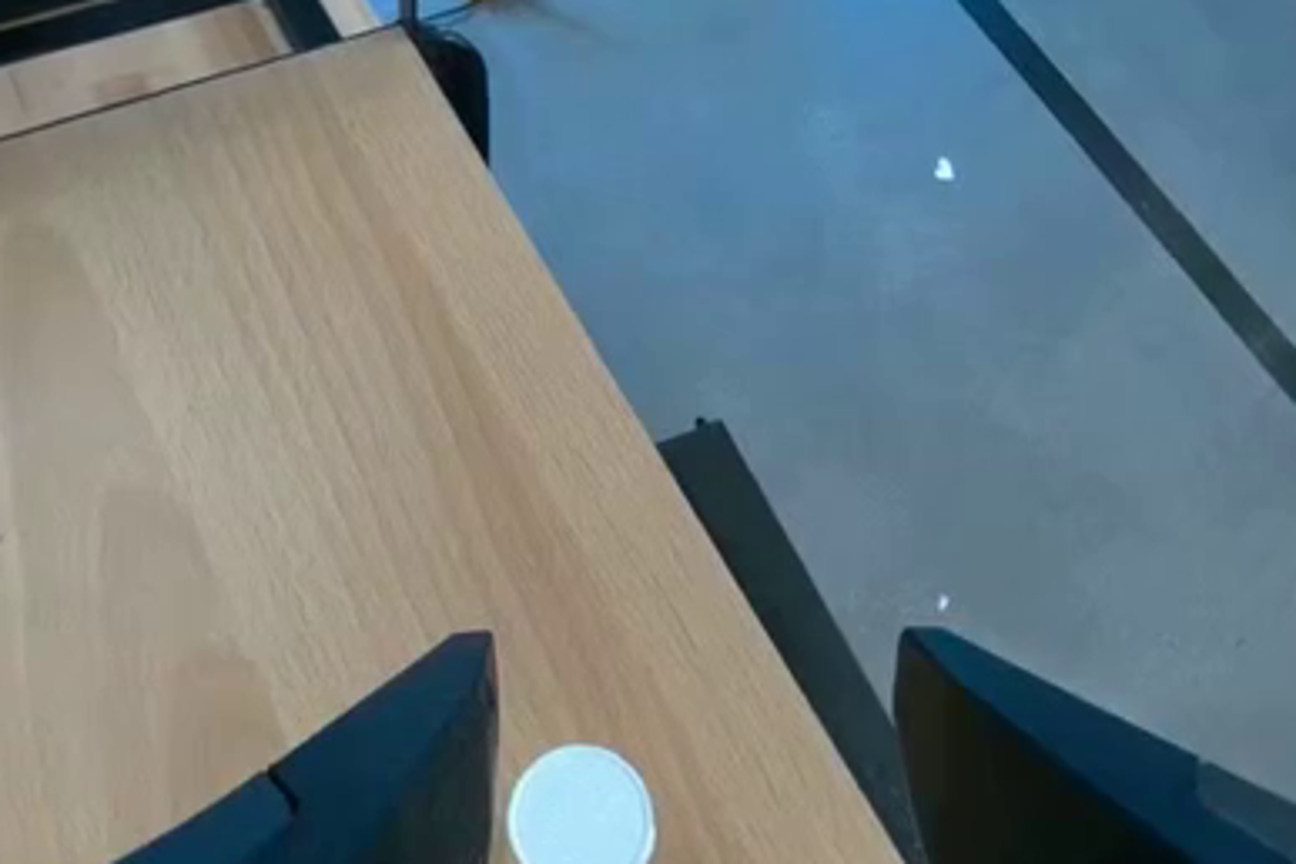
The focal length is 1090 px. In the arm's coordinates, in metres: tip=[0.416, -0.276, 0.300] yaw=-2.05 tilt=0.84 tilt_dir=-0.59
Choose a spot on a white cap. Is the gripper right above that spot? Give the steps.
White cap: pixel (577, 805)
Where the gripper would land: (607, 832)
Offset right in the image ≈ -0.005 m
Offset up in the image ≈ 0.005 m
Image right, in the arm's axes = (cos(yaw), sin(yaw)) = (cos(-2.05), sin(-2.05)) = (-0.461, -0.887)
Image up, in the arm's axes = (-sin(yaw), cos(yaw)) = (0.887, -0.461)
Move = offset right × image right + offset up × image up = -0.005 × (-0.461, -0.887) + 0.005 × (0.887, -0.461) = (0.007, 0.002) m
Target = tip + move = (0.416, -0.276) + (0.007, 0.002) = (0.423, -0.274) m
Distance to move = √(0.007² + 0.002²) = 0.007 m
Lined up (within 0.02 m)? 0.007 < 0.02, so yes
